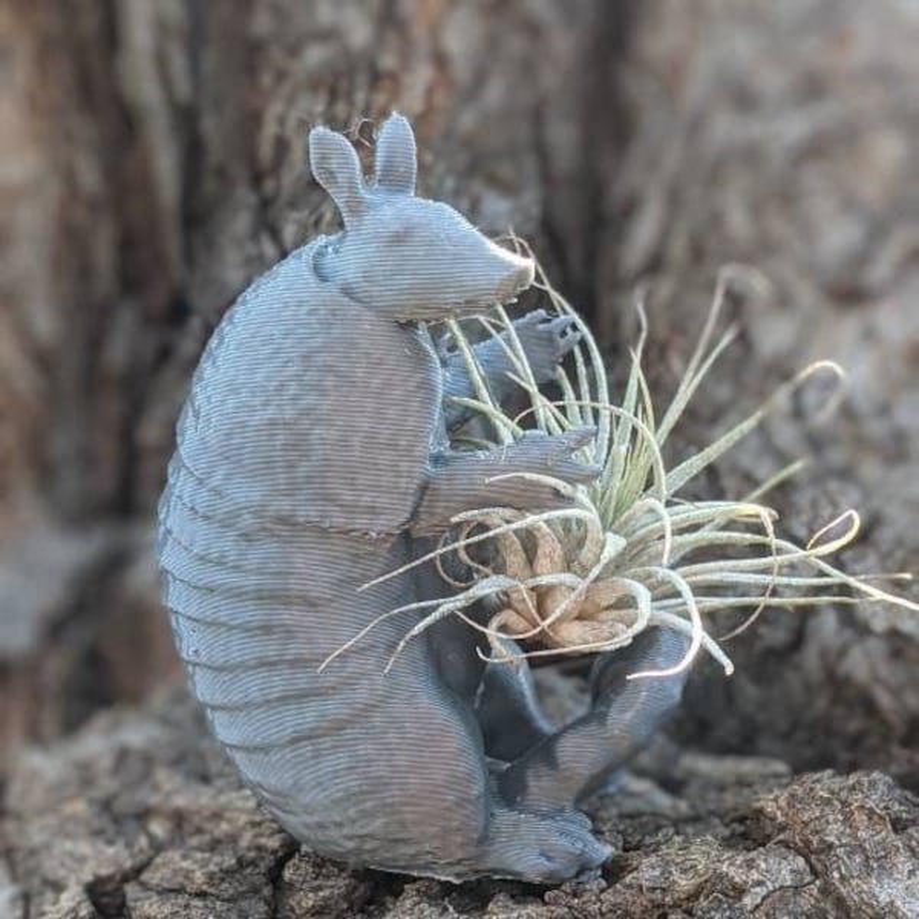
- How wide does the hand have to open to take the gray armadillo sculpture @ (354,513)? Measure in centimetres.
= 4.7
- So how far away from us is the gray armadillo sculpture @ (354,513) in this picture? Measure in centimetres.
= 25.0
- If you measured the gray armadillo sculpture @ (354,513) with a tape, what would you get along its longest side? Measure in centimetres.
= 7.9
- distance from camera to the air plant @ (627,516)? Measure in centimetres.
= 26.3
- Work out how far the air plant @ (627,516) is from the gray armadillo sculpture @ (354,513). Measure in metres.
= 0.032
